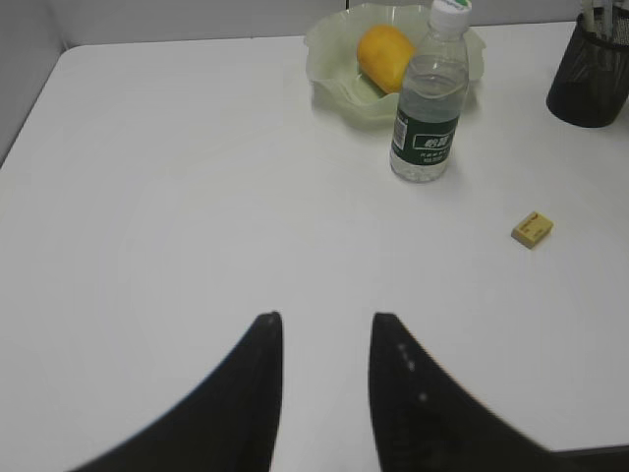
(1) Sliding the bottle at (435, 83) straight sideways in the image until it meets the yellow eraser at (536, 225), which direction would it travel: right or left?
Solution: Right
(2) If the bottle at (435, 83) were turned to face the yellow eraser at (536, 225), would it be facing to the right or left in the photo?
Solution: Right
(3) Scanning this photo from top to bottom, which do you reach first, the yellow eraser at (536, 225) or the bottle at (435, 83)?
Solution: The bottle
